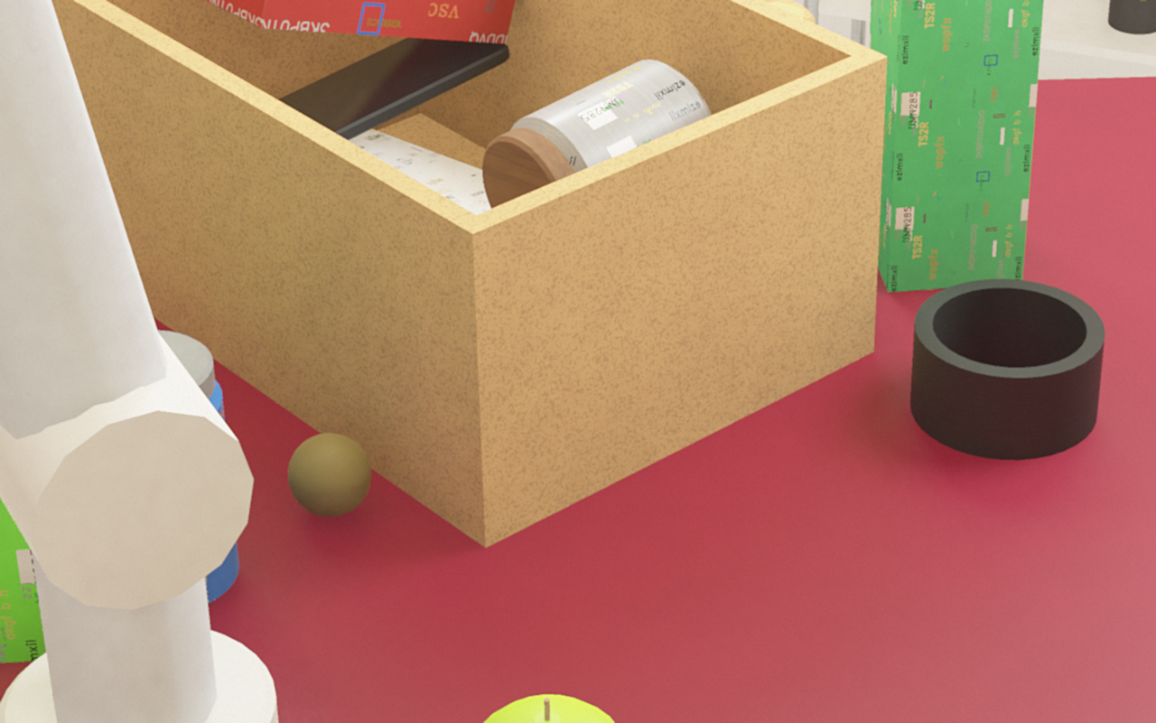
(1) Work out how far the phone at (393, 82) is from the camera's viewpoint. Use m. Use a full sentence.
Solution: The phone at (393, 82) sits 1.55 meters from the camera.
(2) The phone at (393, 82) to the ball at (329, 474), how far, in m? Use a full sentence.
Solution: Taking depth into account, the phone at (393, 82) and the ball at (329, 474) are 0.29 meters apart.
(3) Has the ball at (329, 474) got more than 2 meters of space between it and the camera?
Solution: no
(4) Determine the distance from the spot at pixel (241, 550) to the spot at pixel (1044, 105). Use m. Use a full sentence.
Solution: The direct distance between the spot at pixel (241, 550) and the spot at pixel (1044, 105) works out to 0.63 meters.
